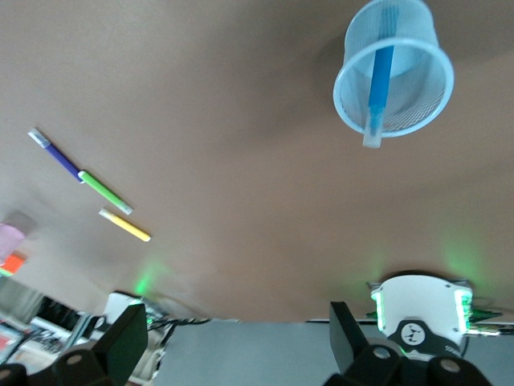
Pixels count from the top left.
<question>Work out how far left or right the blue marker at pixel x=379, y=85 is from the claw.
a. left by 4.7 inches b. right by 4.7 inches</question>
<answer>b. right by 4.7 inches</answer>
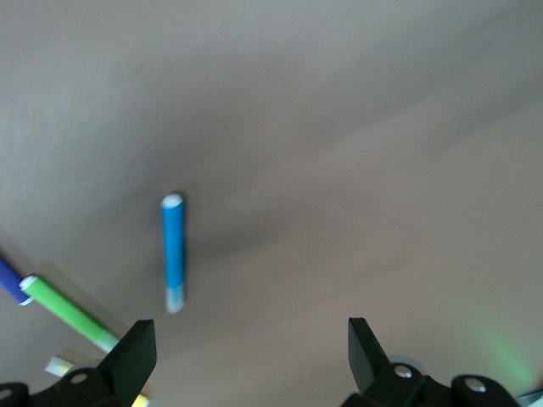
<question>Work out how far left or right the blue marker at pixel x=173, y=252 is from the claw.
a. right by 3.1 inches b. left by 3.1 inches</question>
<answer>b. left by 3.1 inches</answer>
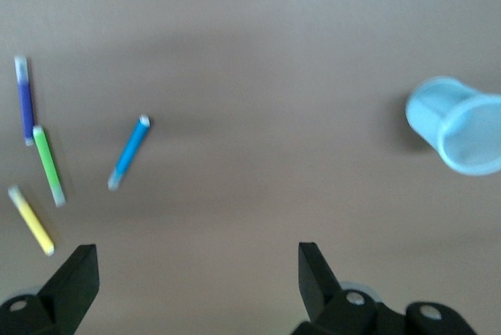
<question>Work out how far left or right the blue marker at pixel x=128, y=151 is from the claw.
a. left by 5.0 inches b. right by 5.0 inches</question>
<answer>a. left by 5.0 inches</answer>
